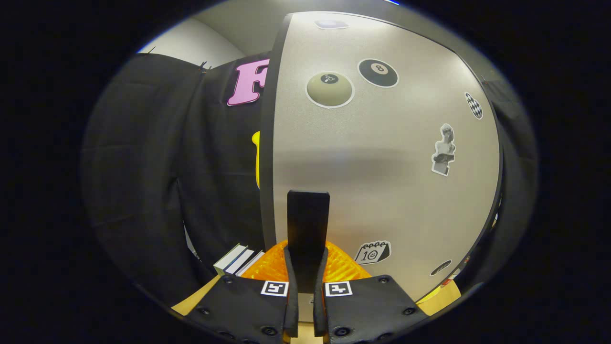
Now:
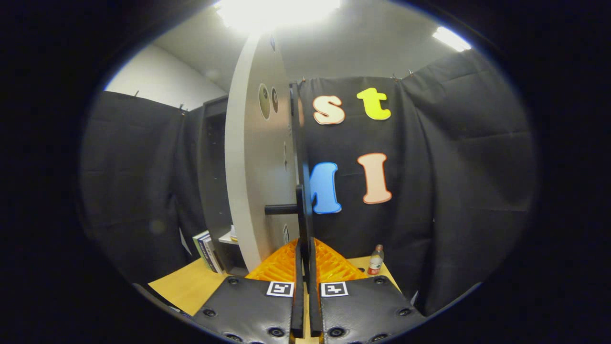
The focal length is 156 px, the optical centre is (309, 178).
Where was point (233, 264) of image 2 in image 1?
hidden
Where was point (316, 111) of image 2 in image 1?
hidden
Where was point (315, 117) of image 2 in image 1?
hidden
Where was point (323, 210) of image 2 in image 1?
hidden
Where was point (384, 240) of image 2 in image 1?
hidden
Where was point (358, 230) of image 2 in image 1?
hidden
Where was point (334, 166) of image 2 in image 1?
hidden
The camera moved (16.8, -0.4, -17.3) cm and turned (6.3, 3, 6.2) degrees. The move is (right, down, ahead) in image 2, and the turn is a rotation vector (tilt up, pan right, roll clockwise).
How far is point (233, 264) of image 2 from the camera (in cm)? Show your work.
In image 1: hidden, so can't triangulate
Depth ≈ 51.3 cm
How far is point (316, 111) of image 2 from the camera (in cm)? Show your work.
In image 1: hidden, so can't triangulate
Depth ≈ 83.5 cm
